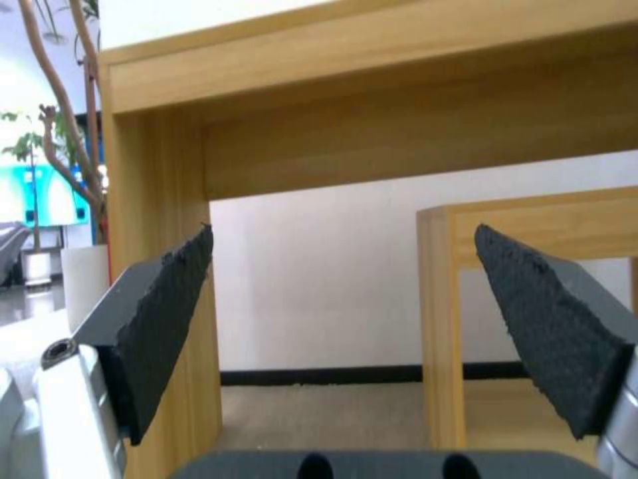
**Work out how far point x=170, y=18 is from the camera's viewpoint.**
1.262 m

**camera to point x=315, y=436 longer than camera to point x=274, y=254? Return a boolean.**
false

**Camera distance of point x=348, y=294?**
1.197 m

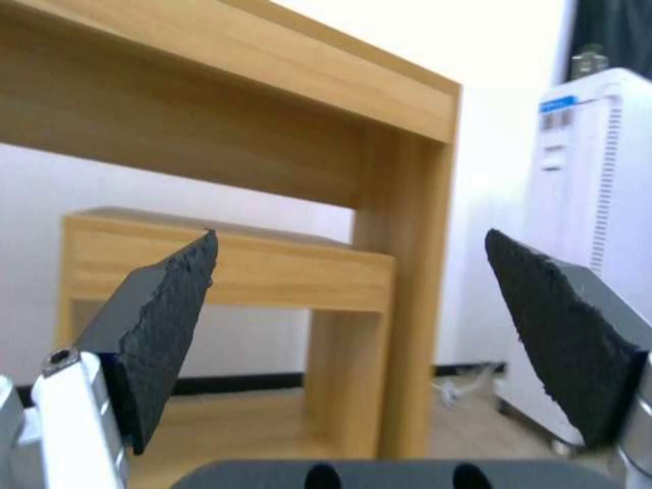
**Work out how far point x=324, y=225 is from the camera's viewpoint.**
1.185 m

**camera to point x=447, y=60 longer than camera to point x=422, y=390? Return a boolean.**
true

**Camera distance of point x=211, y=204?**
1.054 m

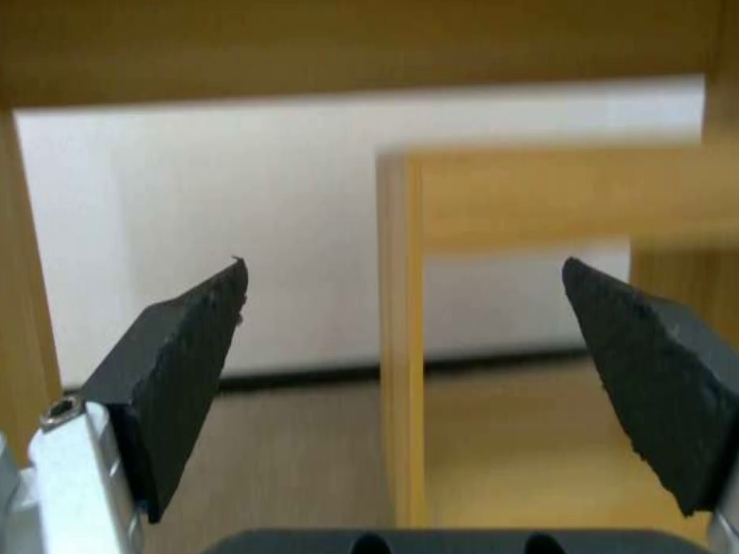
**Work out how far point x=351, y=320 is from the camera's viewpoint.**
1.025 m

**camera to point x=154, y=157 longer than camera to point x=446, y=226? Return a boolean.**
true

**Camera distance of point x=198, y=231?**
0.977 m

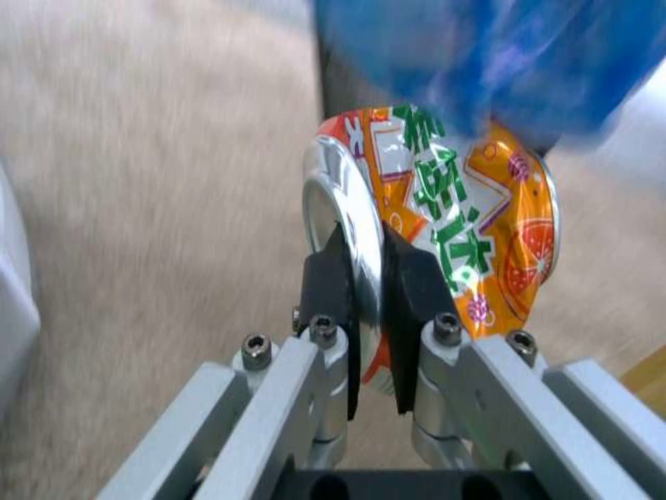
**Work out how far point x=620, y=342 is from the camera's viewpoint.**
0.454 m

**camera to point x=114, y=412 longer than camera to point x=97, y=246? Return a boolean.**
false

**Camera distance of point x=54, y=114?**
0.440 m

